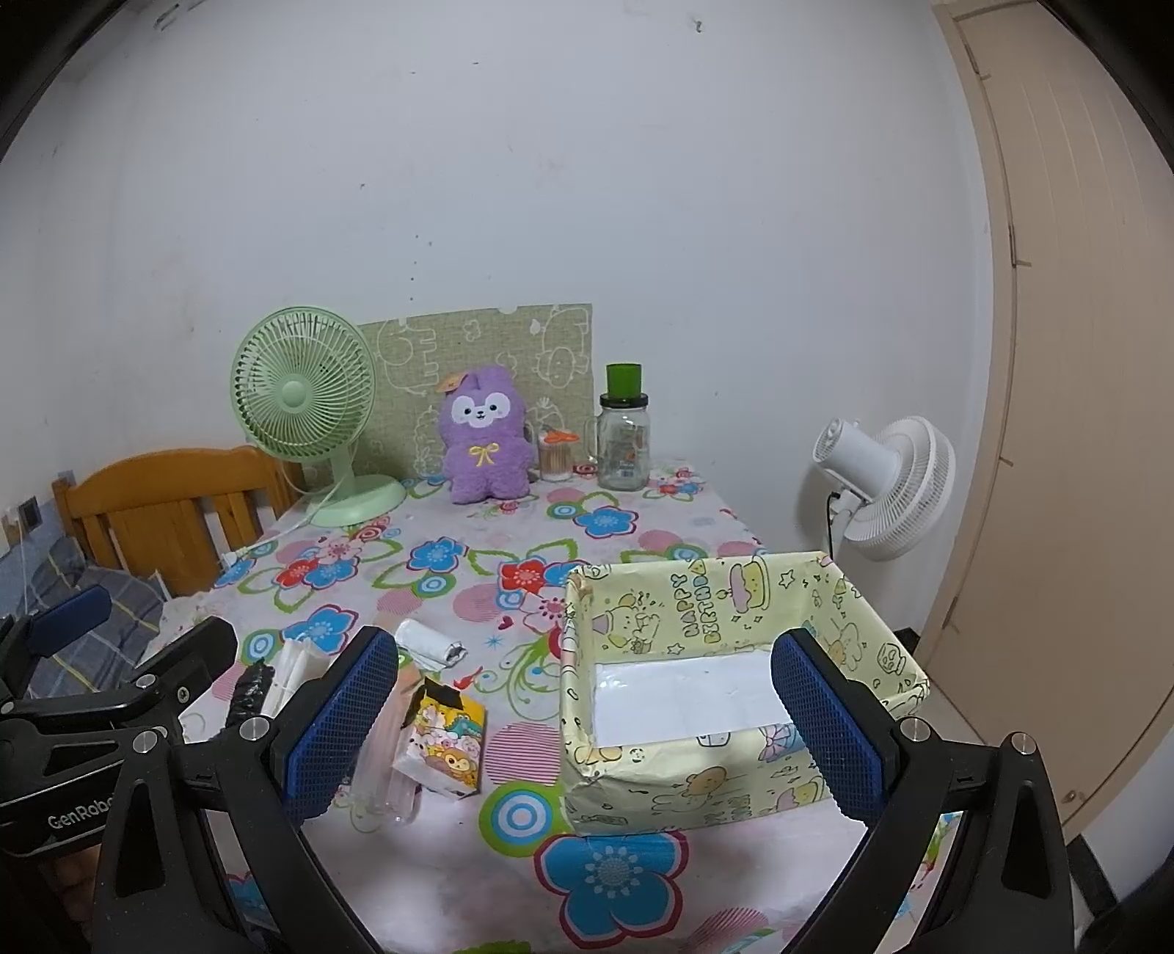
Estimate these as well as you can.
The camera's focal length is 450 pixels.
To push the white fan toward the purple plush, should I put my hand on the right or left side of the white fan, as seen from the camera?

Right

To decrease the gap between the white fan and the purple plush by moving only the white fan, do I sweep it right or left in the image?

Left

